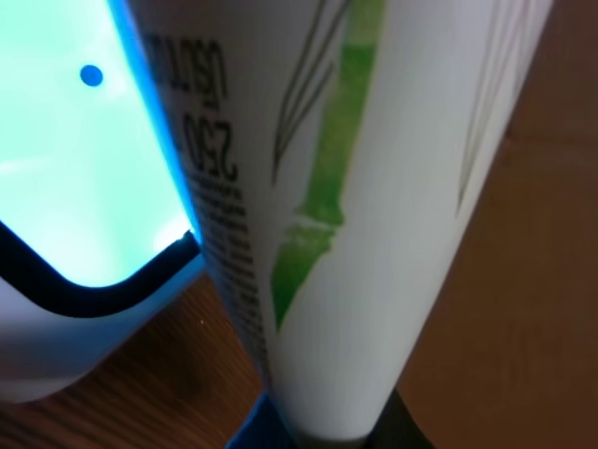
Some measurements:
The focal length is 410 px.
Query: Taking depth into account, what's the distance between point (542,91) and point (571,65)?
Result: About 1.3 cm
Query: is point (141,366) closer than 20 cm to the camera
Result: Yes
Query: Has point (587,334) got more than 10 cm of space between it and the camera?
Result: Yes
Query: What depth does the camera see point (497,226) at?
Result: About 20.5 cm
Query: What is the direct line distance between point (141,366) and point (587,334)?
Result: About 23.9 cm
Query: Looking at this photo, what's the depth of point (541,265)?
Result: About 20.8 cm
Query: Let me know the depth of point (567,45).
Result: About 13.9 cm
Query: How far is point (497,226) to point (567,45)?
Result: About 9.4 cm
